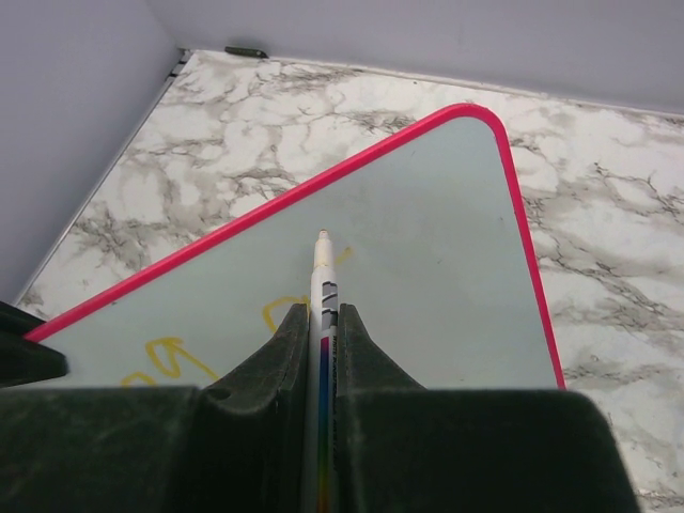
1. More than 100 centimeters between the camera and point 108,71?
No.
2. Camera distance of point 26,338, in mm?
199 millimeters.
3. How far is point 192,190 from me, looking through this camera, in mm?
584 millimeters.
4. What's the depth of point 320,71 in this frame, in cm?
62.2 centimeters.
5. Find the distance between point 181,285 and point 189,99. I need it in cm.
55.6 centimeters.
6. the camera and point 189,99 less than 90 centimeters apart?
Yes.
